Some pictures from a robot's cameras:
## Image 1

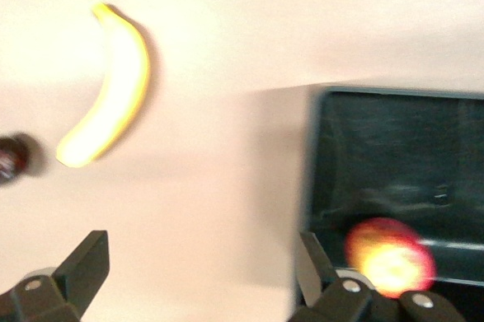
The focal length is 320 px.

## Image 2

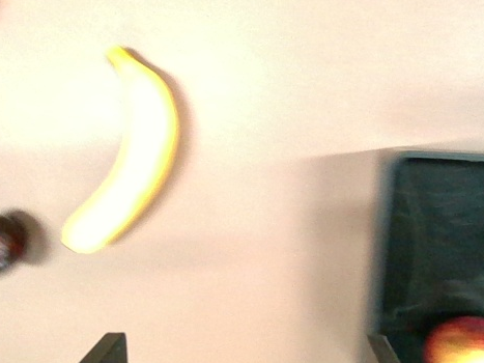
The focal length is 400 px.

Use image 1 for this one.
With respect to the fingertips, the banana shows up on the left side of the frame.
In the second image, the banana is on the left.
